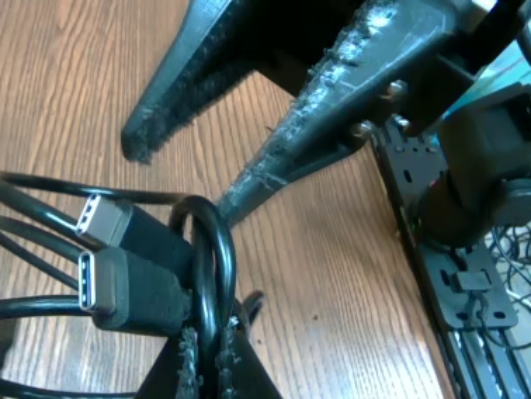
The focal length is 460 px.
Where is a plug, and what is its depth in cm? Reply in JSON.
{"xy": [132, 295], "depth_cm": 9.2}
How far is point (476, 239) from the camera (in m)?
0.385
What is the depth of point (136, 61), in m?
0.550
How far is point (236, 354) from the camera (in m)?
0.081
